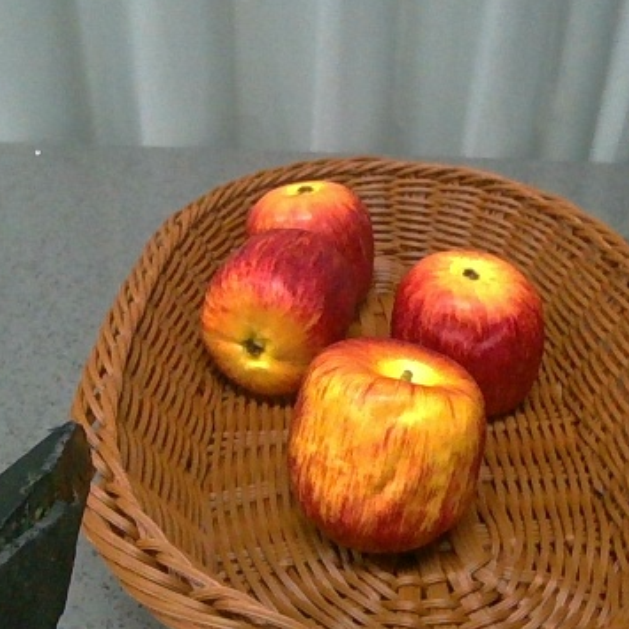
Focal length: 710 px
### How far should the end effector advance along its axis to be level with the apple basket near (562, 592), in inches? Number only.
3.0

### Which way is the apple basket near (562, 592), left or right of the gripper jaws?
right

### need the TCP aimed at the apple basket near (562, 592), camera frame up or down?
down

